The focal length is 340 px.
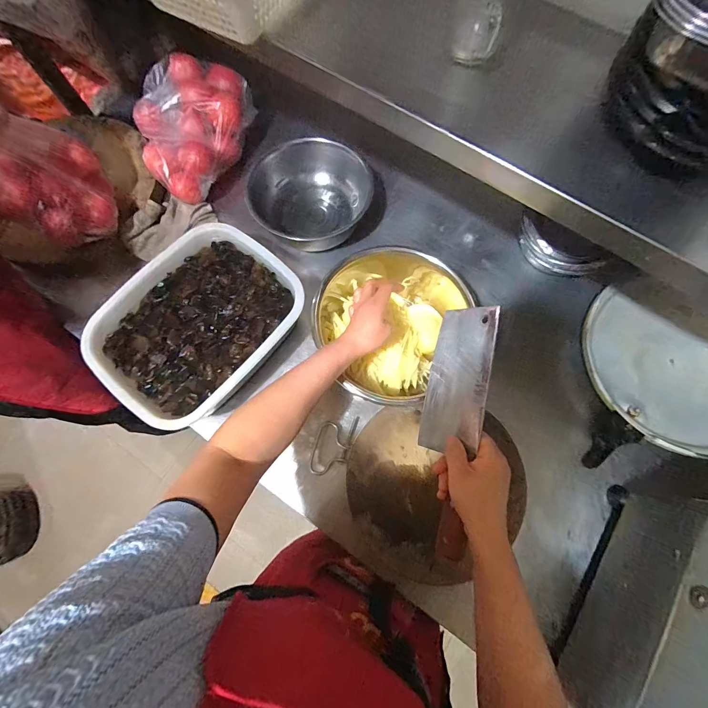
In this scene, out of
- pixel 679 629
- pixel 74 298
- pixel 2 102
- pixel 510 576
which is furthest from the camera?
pixel 74 298

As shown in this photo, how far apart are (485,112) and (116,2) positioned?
0.83m

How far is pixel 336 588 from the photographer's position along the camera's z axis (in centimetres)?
46.4

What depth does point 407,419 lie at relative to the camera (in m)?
0.58

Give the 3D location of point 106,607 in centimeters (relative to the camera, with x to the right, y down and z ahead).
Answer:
(-14.2, 14.6, 19.3)

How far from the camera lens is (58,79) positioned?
764 millimetres

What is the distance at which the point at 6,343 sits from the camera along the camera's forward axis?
22.53 inches

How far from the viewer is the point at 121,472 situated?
150.2cm

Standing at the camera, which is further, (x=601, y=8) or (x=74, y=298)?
(x=74, y=298)

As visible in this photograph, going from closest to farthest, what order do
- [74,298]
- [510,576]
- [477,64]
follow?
[510,576] < [477,64] < [74,298]

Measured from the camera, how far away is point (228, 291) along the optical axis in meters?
0.59

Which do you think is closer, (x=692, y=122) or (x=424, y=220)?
(x=692, y=122)

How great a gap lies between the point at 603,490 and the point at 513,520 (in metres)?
0.19

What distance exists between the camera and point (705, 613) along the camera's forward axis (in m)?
0.36

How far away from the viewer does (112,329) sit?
1.866 feet

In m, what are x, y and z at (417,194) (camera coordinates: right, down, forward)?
(0.143, -0.358, 0.755)

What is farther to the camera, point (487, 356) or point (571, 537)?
point (571, 537)

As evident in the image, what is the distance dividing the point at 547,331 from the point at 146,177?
88.0 centimetres

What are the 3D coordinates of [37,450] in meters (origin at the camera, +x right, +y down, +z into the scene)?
(-1.241, 0.378, 1.318)

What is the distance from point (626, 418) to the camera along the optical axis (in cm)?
57.2

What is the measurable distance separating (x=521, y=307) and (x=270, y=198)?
56.2 centimetres

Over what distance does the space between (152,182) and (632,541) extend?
3.459ft

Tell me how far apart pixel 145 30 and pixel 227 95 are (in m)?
0.36
